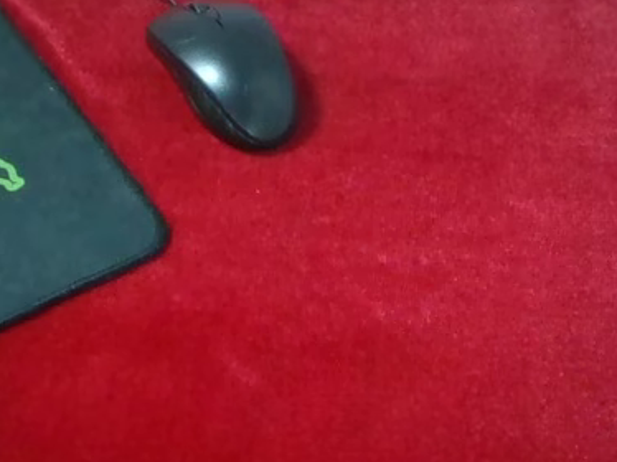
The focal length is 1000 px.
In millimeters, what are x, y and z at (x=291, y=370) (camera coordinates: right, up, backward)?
(-7, -59, -424)

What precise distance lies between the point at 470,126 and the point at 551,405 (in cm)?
16.5

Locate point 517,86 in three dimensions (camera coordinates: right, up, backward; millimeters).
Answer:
(110, 76, -544)

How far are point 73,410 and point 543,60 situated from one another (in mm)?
317

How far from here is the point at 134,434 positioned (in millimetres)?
402

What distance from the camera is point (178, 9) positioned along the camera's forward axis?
0.544 metres

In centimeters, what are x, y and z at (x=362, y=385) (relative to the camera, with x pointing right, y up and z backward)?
(2.2, -6.4, -42.0)

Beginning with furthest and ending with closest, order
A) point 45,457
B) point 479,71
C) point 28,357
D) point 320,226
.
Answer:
1. point 479,71
2. point 320,226
3. point 28,357
4. point 45,457

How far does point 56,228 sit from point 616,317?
0.839 feet

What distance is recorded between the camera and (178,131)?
516mm

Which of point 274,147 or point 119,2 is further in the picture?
point 119,2

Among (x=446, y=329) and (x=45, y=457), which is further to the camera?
(x=446, y=329)

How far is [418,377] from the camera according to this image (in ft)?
1.388

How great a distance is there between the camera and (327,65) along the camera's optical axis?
0.553 meters

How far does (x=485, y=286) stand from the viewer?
0.456 m

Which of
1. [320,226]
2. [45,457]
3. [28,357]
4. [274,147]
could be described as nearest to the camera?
[45,457]

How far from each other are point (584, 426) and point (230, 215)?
184 mm

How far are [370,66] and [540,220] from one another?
133mm

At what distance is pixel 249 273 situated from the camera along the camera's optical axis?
0.457 m

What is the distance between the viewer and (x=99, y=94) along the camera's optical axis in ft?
1.747

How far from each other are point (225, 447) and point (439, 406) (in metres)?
0.090

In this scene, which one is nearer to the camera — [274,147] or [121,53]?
[274,147]

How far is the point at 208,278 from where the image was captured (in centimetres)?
45.4
